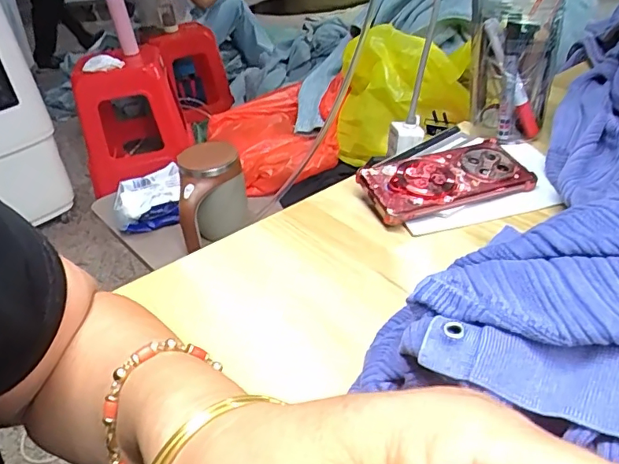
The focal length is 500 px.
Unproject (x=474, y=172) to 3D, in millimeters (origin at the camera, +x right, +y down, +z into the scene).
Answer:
(166, -60, 506)

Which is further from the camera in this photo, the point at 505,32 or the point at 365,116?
the point at 365,116

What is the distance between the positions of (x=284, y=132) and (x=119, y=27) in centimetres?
103.0

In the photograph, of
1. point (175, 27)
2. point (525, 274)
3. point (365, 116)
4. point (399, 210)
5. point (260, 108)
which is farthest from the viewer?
point (175, 27)

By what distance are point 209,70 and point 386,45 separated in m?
1.600

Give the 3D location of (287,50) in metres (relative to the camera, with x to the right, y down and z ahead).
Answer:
(-0.093, -0.749, 2.082)

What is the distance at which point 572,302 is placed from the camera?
0.227 meters

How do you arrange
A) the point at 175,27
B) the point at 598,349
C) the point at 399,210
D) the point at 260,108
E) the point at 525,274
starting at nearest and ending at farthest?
the point at 598,349, the point at 525,274, the point at 399,210, the point at 260,108, the point at 175,27

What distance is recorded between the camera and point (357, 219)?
49.1 cm

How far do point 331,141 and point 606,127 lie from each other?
1.504 ft

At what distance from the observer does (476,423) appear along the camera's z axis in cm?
10.9

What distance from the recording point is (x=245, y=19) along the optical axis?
236.9cm

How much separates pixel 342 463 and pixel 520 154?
548 millimetres

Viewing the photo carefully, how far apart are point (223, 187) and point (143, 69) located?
1.195 m

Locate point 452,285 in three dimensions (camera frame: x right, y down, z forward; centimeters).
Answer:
(7.4, 2.7, 25.9)

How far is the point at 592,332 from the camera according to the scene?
0.212m

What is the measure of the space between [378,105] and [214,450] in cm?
72.9

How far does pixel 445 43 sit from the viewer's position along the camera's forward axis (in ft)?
2.939

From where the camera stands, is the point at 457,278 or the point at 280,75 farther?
the point at 280,75

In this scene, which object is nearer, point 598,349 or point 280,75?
point 598,349

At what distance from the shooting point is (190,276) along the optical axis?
0.467 meters

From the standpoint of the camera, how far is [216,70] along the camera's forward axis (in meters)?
2.216

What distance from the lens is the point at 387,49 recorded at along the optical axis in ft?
2.457
